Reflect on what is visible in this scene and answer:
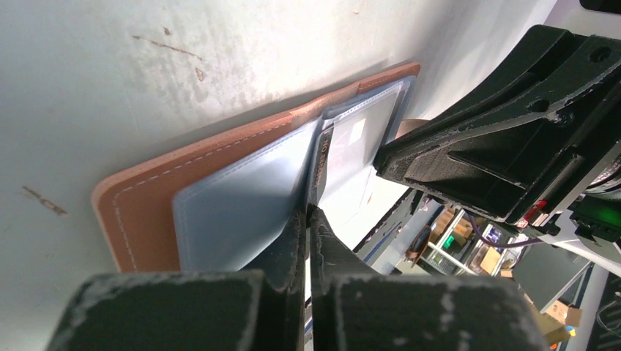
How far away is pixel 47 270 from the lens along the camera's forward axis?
0.229ft

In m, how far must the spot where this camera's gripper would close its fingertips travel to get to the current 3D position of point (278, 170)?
0.044

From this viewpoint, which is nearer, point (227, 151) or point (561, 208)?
point (227, 151)

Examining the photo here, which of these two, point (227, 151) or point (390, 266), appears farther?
point (390, 266)

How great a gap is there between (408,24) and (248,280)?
0.461ft

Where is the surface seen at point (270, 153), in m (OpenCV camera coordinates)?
(-0.014, -0.008, 0.103)

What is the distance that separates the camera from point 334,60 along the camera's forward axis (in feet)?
0.361

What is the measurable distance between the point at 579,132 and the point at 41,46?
0.682 ft

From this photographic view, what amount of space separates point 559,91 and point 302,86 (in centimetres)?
13.2

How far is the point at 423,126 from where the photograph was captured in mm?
171

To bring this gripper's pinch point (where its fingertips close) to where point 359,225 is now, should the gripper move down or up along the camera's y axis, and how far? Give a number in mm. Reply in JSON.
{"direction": "down", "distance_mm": 25}

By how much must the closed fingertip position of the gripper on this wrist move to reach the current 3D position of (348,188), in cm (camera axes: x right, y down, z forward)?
(2.2, -1.1, 2.6)

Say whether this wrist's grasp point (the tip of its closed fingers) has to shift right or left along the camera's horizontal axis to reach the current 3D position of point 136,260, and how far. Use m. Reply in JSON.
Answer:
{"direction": "left", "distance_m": 0.045}

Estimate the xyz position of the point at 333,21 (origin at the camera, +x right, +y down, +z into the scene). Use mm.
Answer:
(7, -49, 99)

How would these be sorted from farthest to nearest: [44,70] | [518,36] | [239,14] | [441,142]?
1. [518,36]
2. [441,142]
3. [239,14]
4. [44,70]

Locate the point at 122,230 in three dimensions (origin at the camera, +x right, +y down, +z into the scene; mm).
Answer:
(-46, 13, 75)

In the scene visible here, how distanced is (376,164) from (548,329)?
4579 mm

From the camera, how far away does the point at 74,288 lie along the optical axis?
3.06 inches

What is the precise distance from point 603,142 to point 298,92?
161 mm

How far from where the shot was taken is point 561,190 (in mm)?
170

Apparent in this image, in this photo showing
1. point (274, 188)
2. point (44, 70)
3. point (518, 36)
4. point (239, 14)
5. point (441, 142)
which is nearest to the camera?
point (44, 70)

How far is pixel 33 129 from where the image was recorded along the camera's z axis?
0.174 ft

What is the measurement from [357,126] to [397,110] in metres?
0.041

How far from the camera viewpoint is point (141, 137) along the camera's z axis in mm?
70

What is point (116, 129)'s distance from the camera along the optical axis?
64 millimetres

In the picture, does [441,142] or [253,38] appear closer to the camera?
[253,38]

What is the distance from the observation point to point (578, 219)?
0.841ft
